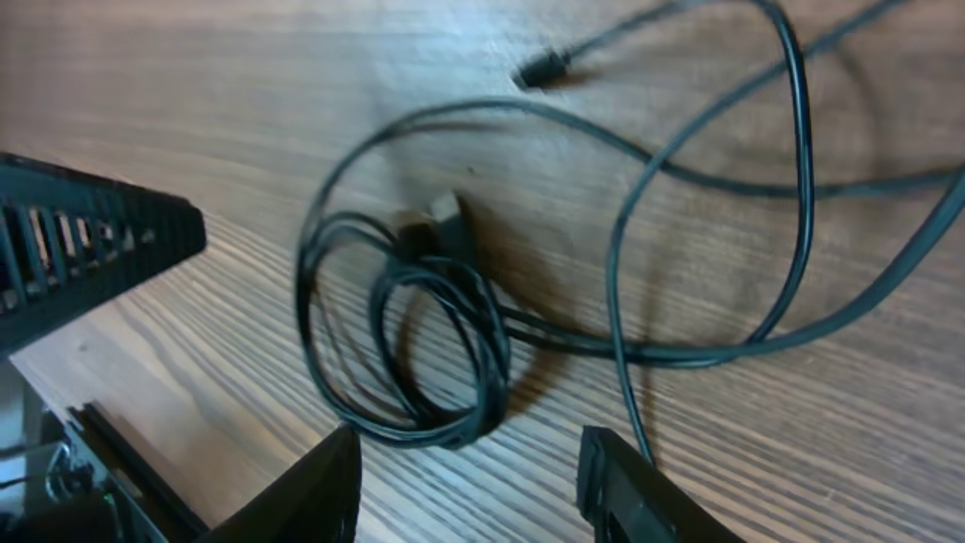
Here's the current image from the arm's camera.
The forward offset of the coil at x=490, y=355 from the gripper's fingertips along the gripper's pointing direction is 9 cm.
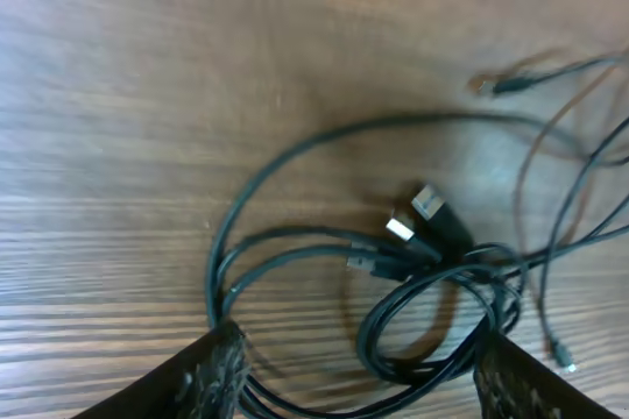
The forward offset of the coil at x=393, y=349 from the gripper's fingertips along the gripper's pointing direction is 8 cm.
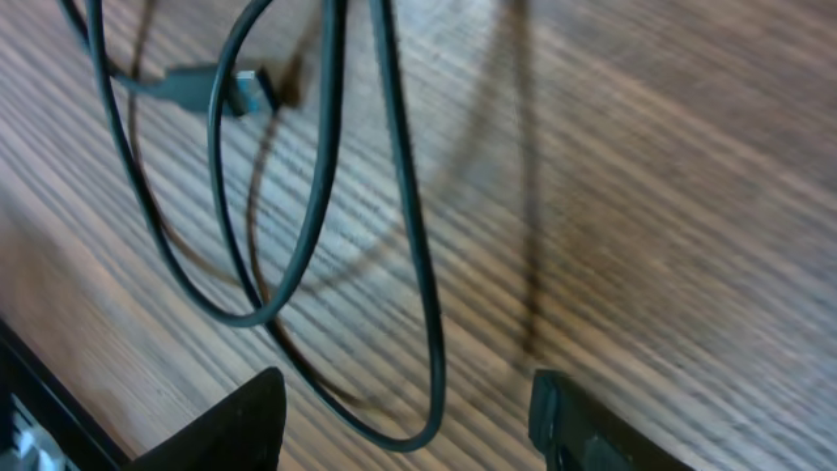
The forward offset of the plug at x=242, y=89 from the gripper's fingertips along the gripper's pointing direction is 6 cm.
